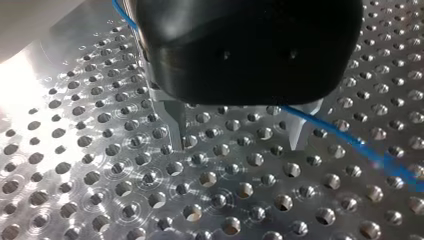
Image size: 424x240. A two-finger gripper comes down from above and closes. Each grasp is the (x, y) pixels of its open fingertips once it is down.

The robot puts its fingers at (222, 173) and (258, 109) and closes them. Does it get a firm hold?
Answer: No

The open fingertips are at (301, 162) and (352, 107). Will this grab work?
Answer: Yes

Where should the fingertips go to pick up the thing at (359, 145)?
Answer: [[317, 169], [338, 104]]

